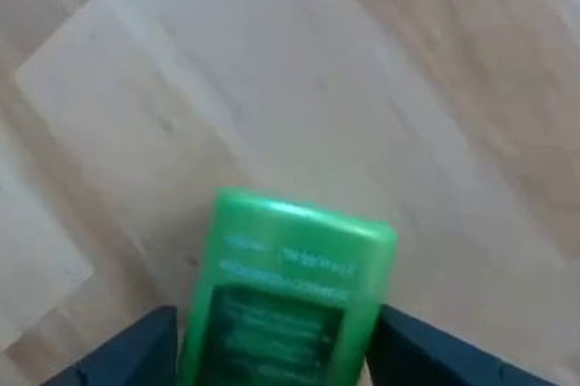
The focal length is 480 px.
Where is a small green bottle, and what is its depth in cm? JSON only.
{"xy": [279, 328], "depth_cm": 8.6}
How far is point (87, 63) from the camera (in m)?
0.10
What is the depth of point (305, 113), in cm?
10.0
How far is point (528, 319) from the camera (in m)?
0.10
